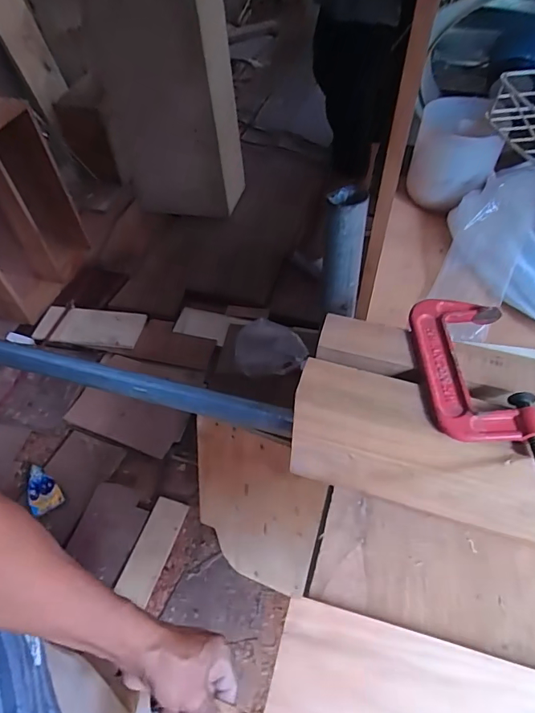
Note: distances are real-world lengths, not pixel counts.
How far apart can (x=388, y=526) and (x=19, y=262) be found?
1736 mm

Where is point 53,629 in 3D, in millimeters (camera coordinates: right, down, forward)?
(-174, 221, 370)

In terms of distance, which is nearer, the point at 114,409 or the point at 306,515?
the point at 306,515

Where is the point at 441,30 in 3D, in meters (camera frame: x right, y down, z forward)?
(0.289, -0.541, 0.757)

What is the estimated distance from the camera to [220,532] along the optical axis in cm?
116.1

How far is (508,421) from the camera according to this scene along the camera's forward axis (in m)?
0.407

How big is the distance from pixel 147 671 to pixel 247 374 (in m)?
1.142

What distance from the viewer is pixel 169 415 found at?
4.705 feet

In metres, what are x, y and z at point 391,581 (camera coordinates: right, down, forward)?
(0.141, 0.257, 0.519)

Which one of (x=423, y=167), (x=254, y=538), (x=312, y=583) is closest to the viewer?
(x=312, y=583)

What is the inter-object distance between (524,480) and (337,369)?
203 millimetres

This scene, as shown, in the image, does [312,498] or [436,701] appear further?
[312,498]

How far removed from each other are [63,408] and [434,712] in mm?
1351

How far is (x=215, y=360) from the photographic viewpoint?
5.195 ft

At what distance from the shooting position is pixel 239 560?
116.8 cm

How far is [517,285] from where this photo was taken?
0.698 meters

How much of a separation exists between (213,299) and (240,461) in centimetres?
90.1

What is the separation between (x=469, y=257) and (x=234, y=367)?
920mm

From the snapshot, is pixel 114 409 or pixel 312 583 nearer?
pixel 312 583

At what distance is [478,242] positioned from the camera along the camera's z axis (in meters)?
0.758

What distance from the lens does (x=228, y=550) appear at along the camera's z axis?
1177 mm

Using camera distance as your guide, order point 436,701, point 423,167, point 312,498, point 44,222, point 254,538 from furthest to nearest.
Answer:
point 44,222, point 254,538, point 312,498, point 423,167, point 436,701

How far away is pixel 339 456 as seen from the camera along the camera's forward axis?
521 millimetres
